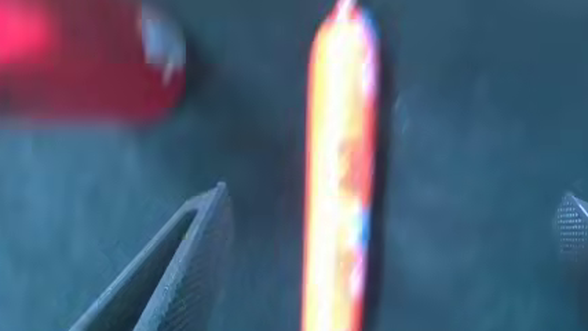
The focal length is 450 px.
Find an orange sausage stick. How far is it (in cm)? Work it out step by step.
Pixel: (342, 99)
Edges: (307, 183), (371, 186)
Size in pixels = √((371 − 307)² + (186 − 183)²) = 64 px
True size ≈ 2.8 cm
Distance from the camera = focal length × true size ÷ size in pixels = 450 × 2.8 ÷ 64 = 19.7 cm
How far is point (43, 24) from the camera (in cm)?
11.5
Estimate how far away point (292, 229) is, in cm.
22.3
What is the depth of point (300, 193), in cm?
21.9
